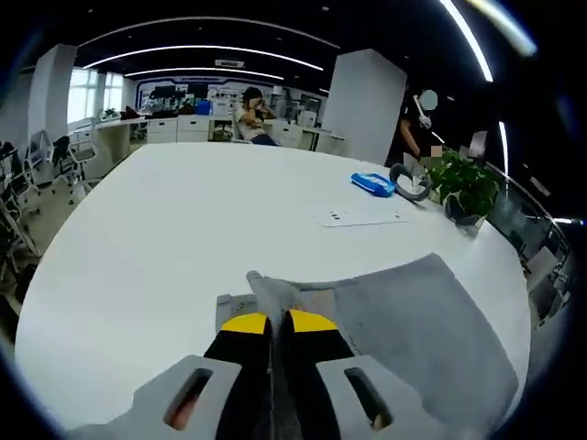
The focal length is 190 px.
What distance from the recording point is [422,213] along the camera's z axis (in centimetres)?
51.8

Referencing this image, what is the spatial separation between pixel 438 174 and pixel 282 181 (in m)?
0.70

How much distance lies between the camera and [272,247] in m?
0.24

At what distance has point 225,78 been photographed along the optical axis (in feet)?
14.05

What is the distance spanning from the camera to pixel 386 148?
2669 millimetres

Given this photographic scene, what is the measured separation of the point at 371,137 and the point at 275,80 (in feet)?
13.13

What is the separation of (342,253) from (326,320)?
180 millimetres

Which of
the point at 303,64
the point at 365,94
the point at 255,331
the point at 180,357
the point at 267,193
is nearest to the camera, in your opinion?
the point at 255,331

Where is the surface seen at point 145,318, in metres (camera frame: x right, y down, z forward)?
(-0.121, 0.082, 0.120)

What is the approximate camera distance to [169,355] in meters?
0.10

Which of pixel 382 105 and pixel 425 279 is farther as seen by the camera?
pixel 382 105

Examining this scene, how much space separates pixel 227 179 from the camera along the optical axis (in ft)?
1.33

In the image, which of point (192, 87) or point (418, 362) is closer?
point (418, 362)

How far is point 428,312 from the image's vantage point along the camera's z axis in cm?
17.1

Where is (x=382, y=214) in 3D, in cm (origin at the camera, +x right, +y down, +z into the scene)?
(22.7, -1.9, 41.4)

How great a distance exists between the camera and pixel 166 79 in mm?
3584

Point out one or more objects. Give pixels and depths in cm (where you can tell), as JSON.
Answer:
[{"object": "grey towel", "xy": [413, 321], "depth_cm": 16.0}, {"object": "blue pack", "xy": [371, 183], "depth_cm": 52.6}, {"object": "white table", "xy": [165, 238], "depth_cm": 21.1}, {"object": "potted plant", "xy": [463, 188]}, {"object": "white strip", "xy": [362, 217], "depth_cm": 37.5}]

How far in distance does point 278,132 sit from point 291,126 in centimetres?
20.9
